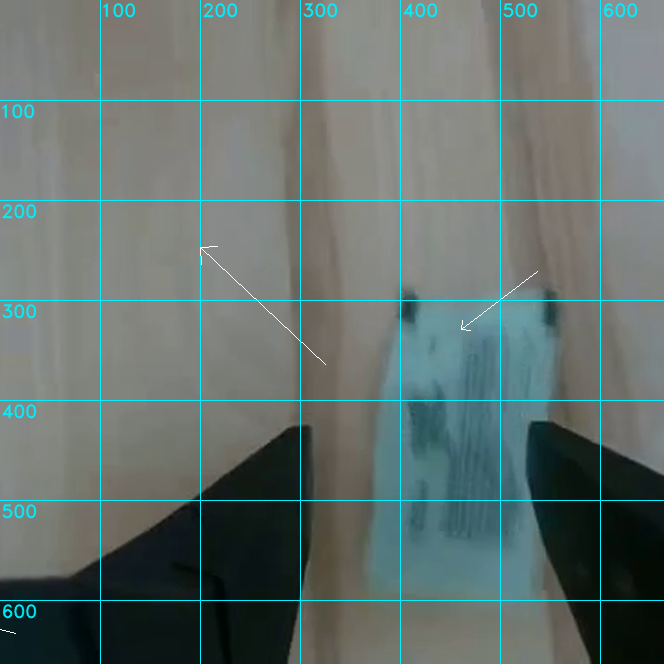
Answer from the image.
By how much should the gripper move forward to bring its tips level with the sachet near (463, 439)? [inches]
0.3 inches
